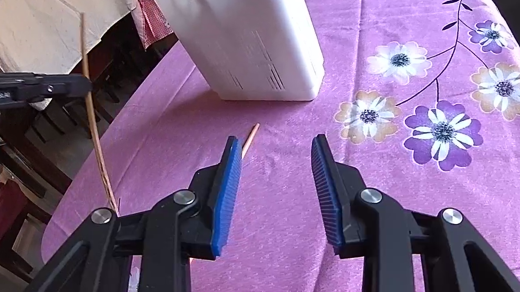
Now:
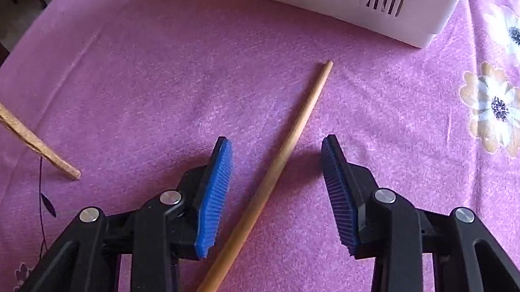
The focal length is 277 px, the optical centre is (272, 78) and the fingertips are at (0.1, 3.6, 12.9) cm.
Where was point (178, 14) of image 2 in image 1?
[186, 119]
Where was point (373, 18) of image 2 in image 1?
[278, 93]
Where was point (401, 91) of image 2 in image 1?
[296, 127]
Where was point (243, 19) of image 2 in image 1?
[218, 114]
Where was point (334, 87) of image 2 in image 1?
[260, 135]
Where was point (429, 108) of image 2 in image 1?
[312, 131]
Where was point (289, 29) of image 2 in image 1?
[239, 113]
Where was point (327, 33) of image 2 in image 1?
[258, 109]
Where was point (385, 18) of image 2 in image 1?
[281, 91]
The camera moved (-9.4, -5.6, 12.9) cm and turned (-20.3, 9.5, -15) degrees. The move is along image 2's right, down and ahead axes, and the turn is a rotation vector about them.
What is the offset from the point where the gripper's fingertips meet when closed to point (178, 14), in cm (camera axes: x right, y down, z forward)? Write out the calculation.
In image 1: (186, 119)
Lens distortion: small
With the camera's turn undone = (186, 119) rotated by (20.3, -9.5, 15) degrees = (134, -13)
Shift in x = 134 − 178 = -44 px
Pixels from centre = 134 − 272 = -138 px
Depth = (focal length × move right − pixels from centre × move ahead) ÷ shift = (277 × (-9.4) − (-138) × 12.9) ÷ (-44) = (-2603.8 − (-1780.2)) ÷ (-44) = -823.6 ÷ (-44) = 18.7 cm
Right of the camera ≈ -6.7 cm
Down from the camera ≈ -4.6 cm
From the fingertips = (right, down, depth) − fingertips = (-6.7, -4.6, 18.7) − (0.1, 3.6, 12.9) = (-6.8, -8.2, 5.8) cm
Between the fingers? no
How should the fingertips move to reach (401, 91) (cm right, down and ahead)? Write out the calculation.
In image 1: (296, 127)
Lens distortion: small
With the camera's turn undone = (296, 127) rotated by (20.3, -9.5, 15) degrees = (249, 27)
Shift in x = 249 − 401 = -152 px
Pixels from centre = 249 − 272 = -23 px
Depth = (focal length × move right − pixels from centre × move ahead) ÷ shift = (277 × (-9.4) − (-23) × 12.9) ÷ (-152) = (-2603.8 − (-296.7)) ÷ (-152) = -2307.1 ÷ (-152) = 15.2 cm
Right of the camera ≈ 7.7 cm
Down from the camera ≈ 0.7 cm
From the fingertips = (right, down, depth) − fingertips = (7.7, 0.7, 15.2) − (0.1, 3.6, 12.9) = (7.6, -2.9, 2.3) cm
Between the fingers? no
